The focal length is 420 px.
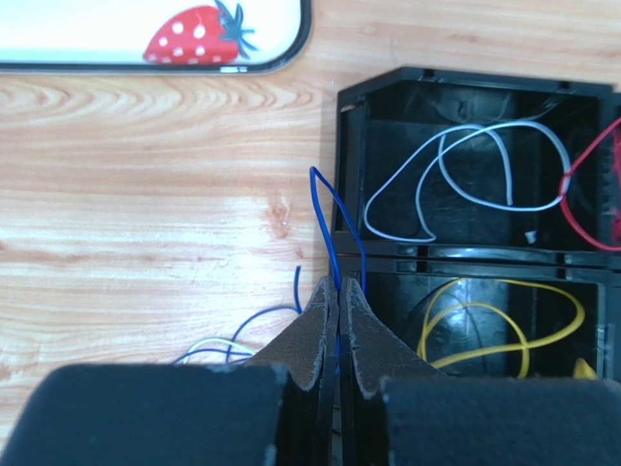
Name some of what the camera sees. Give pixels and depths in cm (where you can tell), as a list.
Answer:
- white cable [466, 165]
- blue cable [317, 208]
- black organizer [349, 145]: 30.0 cm

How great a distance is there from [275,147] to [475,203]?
166mm

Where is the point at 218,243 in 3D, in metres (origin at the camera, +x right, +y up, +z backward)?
(-0.070, -0.008, -0.330)

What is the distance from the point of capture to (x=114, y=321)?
325 millimetres

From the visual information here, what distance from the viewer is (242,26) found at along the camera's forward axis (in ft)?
1.10

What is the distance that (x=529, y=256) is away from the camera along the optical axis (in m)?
0.25

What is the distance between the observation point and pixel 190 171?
0.33 m

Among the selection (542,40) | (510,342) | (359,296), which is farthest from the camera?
(542,40)

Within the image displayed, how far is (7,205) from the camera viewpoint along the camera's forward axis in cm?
32.8

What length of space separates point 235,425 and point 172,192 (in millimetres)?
320

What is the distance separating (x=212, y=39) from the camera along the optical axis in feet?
1.10

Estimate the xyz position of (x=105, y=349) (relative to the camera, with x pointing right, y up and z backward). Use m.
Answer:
(-0.153, -0.088, -0.324)

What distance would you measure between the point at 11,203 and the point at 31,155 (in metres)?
0.04

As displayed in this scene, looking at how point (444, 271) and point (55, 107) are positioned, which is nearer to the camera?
point (444, 271)

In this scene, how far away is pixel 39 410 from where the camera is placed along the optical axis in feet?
0.11

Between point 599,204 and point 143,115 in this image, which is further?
point 143,115

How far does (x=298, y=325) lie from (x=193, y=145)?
266 millimetres

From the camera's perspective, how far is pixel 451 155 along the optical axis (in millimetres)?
333
